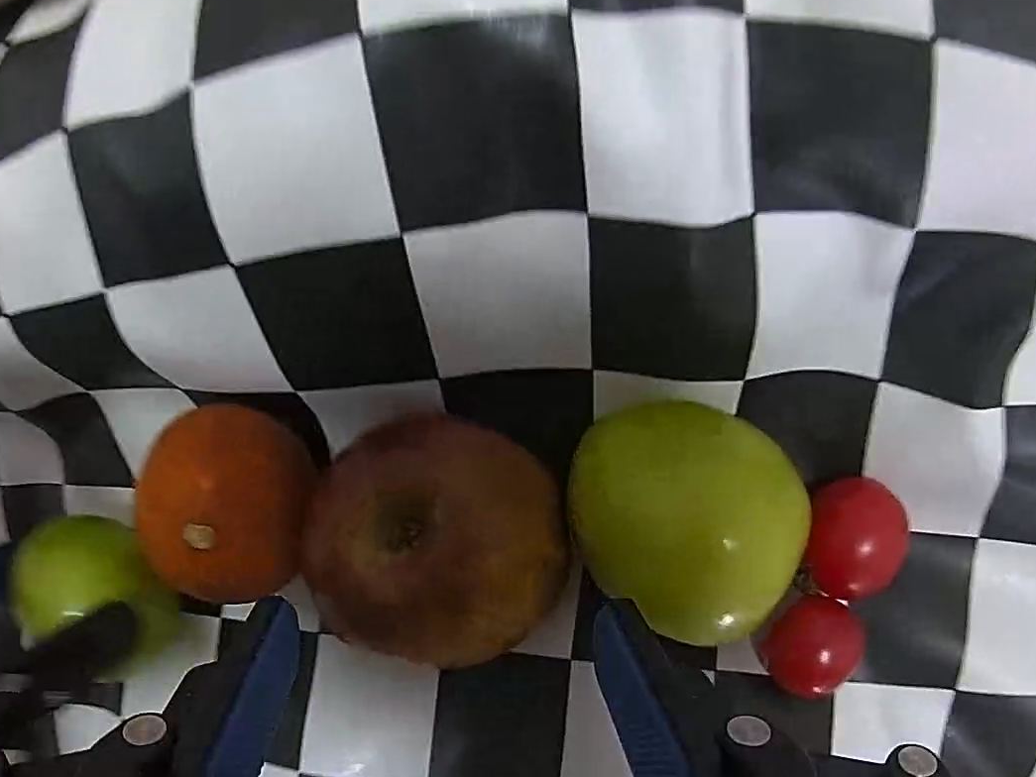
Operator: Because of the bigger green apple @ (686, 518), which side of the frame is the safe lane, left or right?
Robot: left
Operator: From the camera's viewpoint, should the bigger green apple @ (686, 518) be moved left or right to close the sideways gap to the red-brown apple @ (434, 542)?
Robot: left
